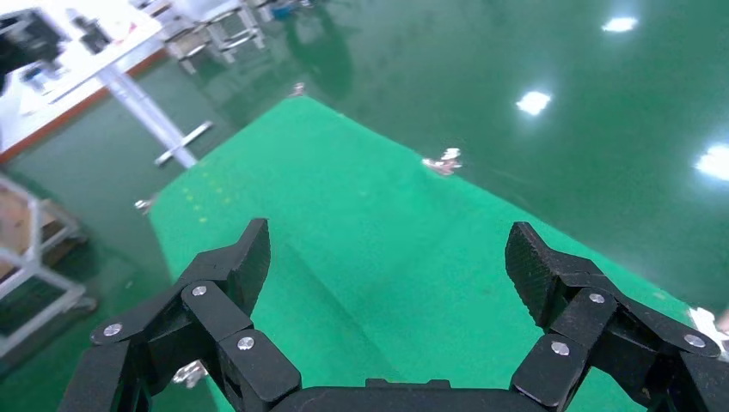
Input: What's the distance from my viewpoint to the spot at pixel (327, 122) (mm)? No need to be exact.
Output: ~915 millimetres.
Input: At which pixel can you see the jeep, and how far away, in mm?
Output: Not visible.
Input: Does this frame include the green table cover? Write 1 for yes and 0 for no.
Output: 1
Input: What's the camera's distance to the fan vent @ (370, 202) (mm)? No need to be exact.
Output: Not found.
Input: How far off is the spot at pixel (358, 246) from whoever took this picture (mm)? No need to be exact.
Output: ~684 millimetres.
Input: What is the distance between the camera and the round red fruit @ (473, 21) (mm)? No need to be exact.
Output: Not in the image.
